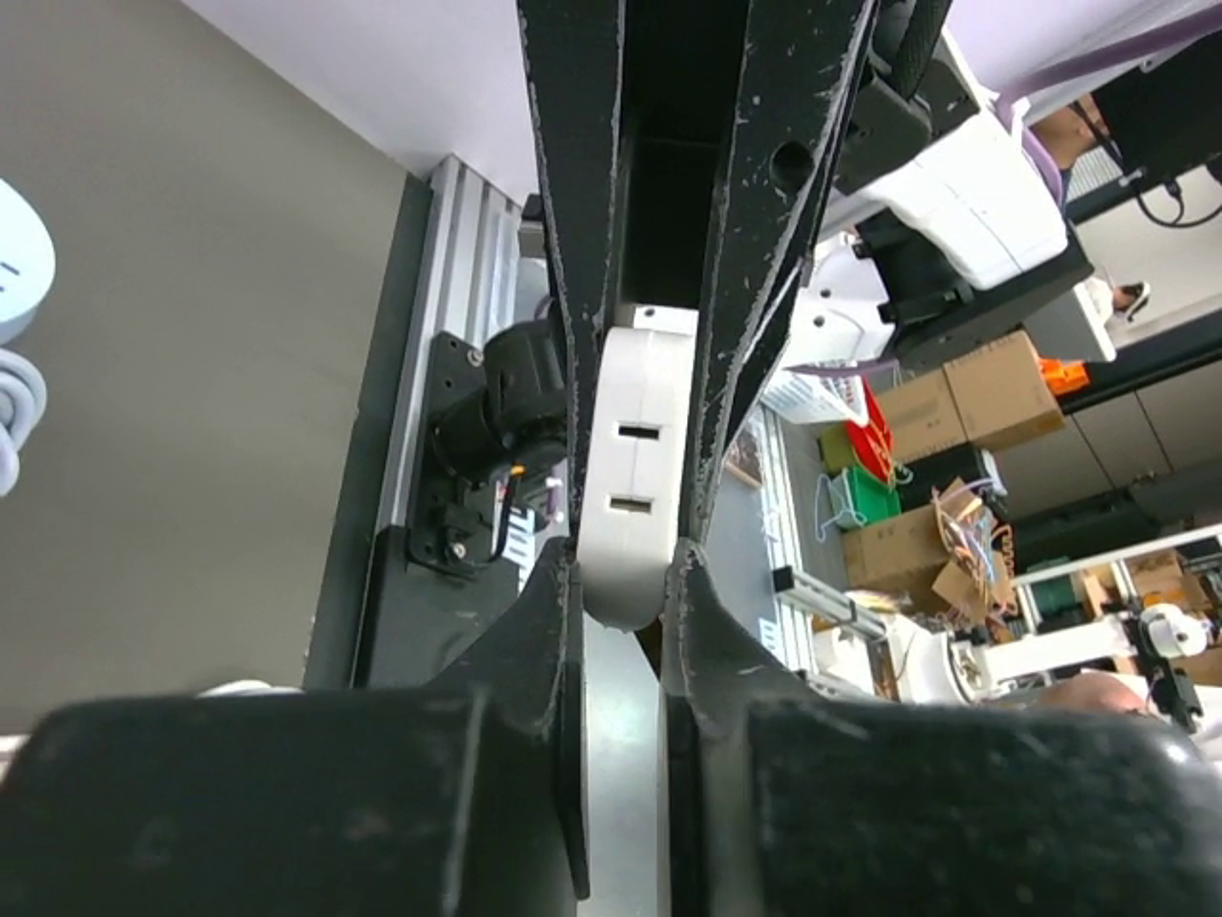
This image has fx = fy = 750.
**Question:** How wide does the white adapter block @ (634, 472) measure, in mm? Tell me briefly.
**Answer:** Probably around 16 mm.

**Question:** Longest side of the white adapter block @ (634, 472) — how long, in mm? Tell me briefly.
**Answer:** Maybe 54 mm.

